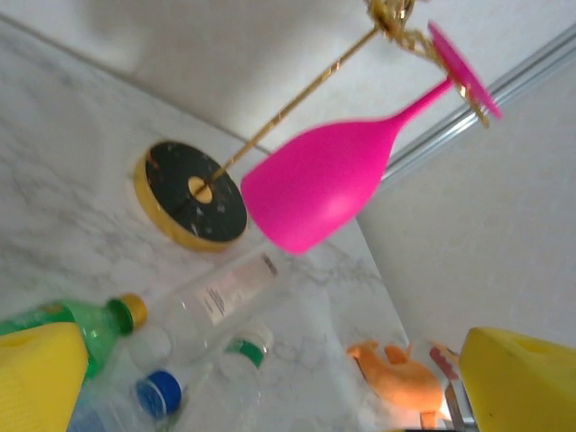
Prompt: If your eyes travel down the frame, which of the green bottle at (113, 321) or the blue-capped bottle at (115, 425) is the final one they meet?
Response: the blue-capped bottle

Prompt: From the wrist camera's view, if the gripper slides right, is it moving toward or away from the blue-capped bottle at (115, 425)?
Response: away from

